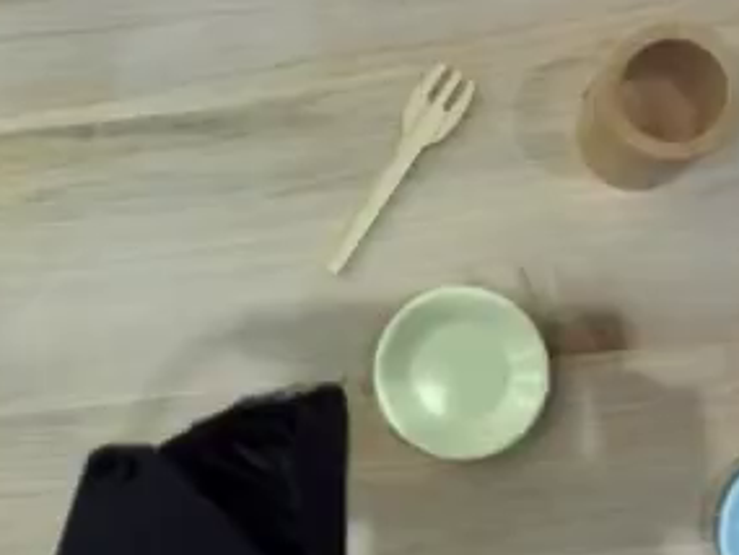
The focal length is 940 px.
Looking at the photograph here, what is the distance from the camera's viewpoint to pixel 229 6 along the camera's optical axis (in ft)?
1.533

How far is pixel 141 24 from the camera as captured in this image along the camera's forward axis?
18.40 inches

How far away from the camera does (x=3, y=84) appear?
1.527 feet

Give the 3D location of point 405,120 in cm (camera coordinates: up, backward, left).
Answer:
(7.4, -45.7, -1.7)

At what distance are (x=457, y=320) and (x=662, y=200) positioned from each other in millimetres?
111

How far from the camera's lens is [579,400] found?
438 mm

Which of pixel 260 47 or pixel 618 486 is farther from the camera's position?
pixel 260 47

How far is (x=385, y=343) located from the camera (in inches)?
17.05

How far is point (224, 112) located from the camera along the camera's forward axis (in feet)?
1.511

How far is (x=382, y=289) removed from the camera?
0.447 m

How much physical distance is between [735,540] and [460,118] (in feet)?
0.756

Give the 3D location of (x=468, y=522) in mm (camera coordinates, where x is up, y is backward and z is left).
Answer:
(-114, -432, -46)

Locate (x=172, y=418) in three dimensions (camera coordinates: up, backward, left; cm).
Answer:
(-6.7, -44.2, 9.4)

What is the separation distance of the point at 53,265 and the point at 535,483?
251 millimetres

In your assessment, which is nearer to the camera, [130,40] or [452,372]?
[452,372]

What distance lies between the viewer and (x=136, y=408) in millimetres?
443

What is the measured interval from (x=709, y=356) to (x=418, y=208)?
15.1 cm

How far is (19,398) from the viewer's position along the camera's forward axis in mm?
445

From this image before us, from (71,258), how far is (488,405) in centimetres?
21.1

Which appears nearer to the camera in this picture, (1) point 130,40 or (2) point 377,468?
(2) point 377,468

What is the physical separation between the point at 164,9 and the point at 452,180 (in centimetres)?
16.3
